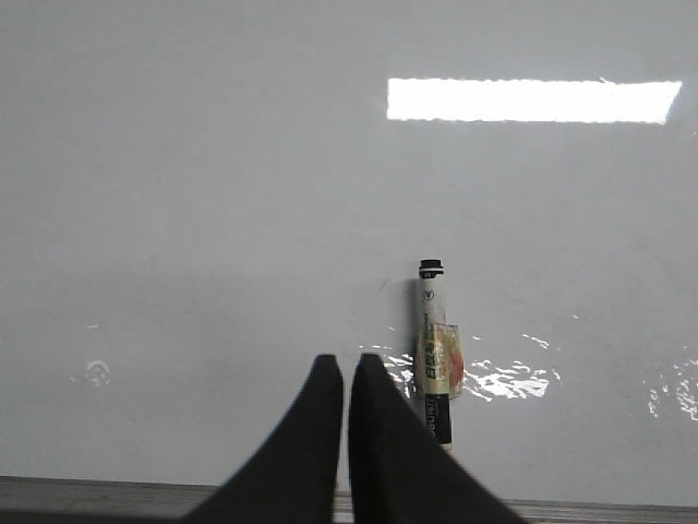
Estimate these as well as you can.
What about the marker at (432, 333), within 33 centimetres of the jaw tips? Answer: Yes.
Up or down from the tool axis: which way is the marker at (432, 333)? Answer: Down.
